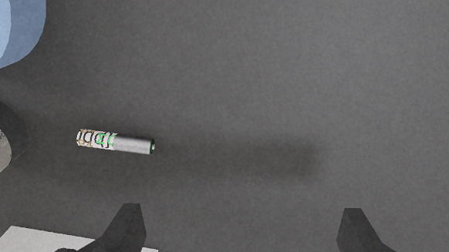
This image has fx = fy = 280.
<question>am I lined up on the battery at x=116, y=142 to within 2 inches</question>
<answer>no</answer>
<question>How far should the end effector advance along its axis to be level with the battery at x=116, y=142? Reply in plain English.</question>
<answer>Projected onto the approach axis, the distance from the fingertips to the battery at x=116, y=142 comes to 1.6 inches.</answer>
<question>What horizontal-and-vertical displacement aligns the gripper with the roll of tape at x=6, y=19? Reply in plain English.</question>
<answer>For a straight-on approach to the roll of tape at x=6, y=19, shift the end effector 4.0 inches left and 3.7 inches up.</answer>
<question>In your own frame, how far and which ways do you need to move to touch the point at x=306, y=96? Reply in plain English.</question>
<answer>Using the gripper's own axes, the move from the fingertips to the point at x=306, y=96 is 1.5 inches right, 1.9 inches up and 2.0 inches forward.</answer>
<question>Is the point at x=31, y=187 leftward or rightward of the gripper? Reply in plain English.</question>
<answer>The lateral correction needed for the point at x=31, y=187 is to the left.</answer>
